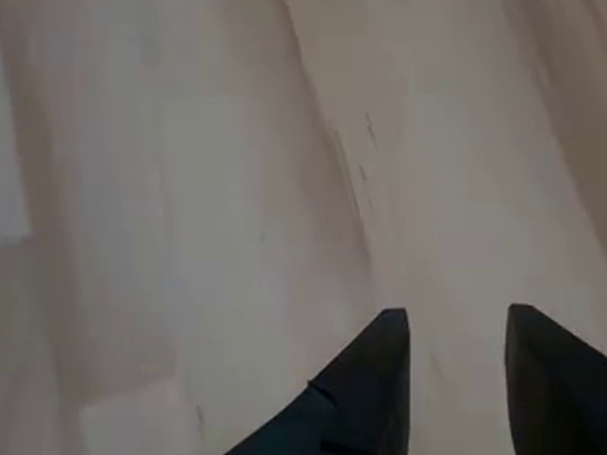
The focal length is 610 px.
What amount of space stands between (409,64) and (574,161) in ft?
0.318

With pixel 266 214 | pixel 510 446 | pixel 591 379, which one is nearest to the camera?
pixel 591 379

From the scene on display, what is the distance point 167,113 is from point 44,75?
0.200 ft

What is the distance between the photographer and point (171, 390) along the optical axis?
260mm

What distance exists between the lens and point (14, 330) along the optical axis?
0.879 feet

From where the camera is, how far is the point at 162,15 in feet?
1.028

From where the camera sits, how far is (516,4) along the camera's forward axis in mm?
317

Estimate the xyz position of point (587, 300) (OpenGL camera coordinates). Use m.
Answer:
(0.133, -0.034, -0.268)

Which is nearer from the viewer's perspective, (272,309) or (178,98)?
(272,309)

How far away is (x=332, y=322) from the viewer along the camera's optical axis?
0.267 meters

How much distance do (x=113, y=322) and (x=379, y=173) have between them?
135 mm

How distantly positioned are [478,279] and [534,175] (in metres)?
0.062

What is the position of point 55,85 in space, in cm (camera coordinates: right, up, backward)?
(-11.5, 6.7, -30.2)

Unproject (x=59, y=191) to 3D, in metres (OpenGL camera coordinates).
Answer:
(-0.107, 0.016, -0.286)

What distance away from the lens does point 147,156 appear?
291 mm

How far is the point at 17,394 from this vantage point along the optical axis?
0.853ft

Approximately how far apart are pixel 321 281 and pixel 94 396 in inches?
4.07

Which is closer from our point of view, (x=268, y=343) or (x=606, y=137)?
(x=268, y=343)

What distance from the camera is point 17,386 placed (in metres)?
0.261

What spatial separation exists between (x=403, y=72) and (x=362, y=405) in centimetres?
26.0

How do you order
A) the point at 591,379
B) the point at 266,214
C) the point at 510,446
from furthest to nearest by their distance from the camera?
1. the point at 266,214
2. the point at 510,446
3. the point at 591,379

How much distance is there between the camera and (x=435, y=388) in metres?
0.258
